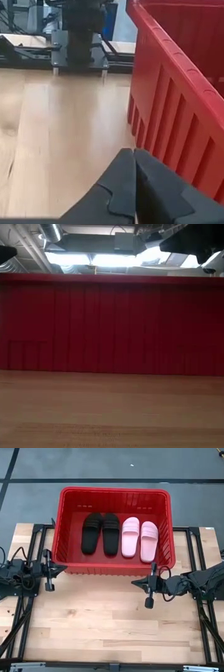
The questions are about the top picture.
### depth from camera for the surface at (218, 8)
442 millimeters or so.

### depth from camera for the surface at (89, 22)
567 millimeters or so.

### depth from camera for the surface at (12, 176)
363 millimeters or so.

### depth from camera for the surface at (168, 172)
83 millimeters or so.

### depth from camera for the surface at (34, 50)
618 millimeters or so.

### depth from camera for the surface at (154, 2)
420 millimeters or so.

